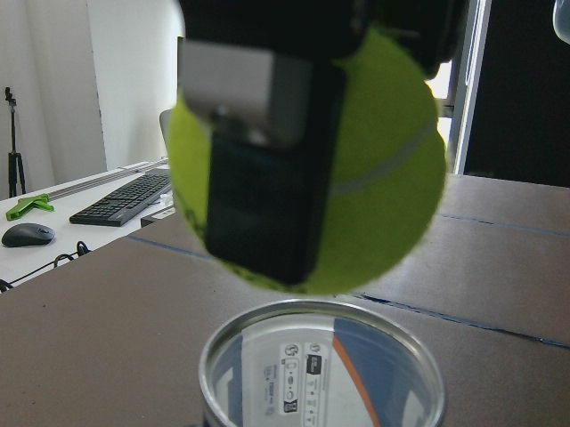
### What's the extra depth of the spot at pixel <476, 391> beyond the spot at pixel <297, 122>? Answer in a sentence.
The spot at pixel <476, 391> is more remote from the camera than the spot at pixel <297, 122> by 32.2 centimetres.

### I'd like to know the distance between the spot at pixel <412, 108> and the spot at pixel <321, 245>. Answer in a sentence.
Between the spot at pixel <412, 108> and the spot at pixel <321, 245>, the distance is 3.9 centimetres.

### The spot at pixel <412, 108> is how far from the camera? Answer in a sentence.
The camera is separated from the spot at pixel <412, 108> by 9.8 centimetres.

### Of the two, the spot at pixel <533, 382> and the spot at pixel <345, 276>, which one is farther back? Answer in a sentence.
When the spot at pixel <533, 382> and the spot at pixel <345, 276> are compared by camera distance, the farther is the spot at pixel <533, 382>.

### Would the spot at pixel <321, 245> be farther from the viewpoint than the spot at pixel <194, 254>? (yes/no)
No.

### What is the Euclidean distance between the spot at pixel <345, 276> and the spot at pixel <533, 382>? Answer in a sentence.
Measured point to point, the spot at pixel <345, 276> and the spot at pixel <533, 382> are 42.0 centimetres apart.

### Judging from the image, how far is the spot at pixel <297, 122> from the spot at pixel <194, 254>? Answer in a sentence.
Between the spot at pixel <297, 122> and the spot at pixel <194, 254>, the distance is 62.2 centimetres.

